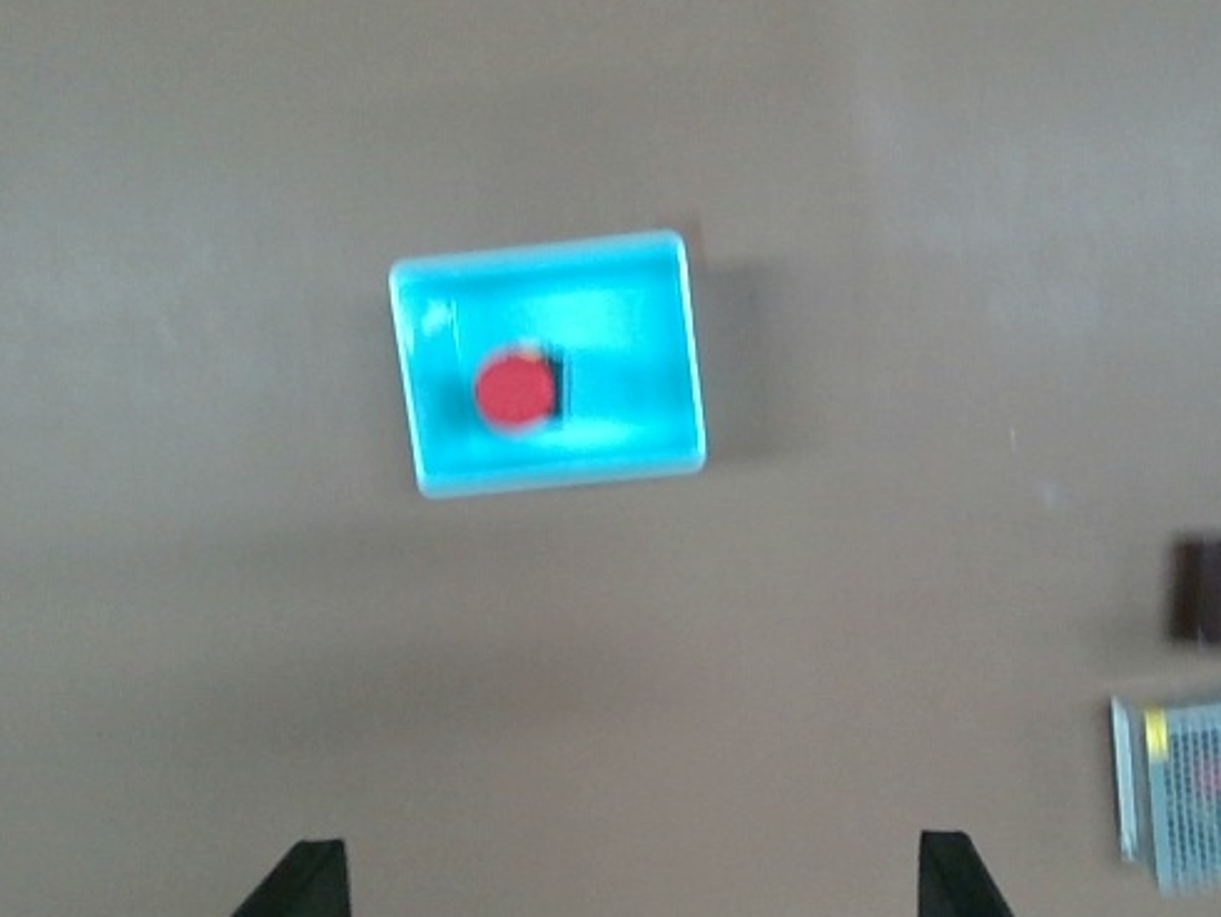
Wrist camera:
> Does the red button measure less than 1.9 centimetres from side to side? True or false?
false
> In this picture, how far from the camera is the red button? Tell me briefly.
It's about 46.5 centimetres away.
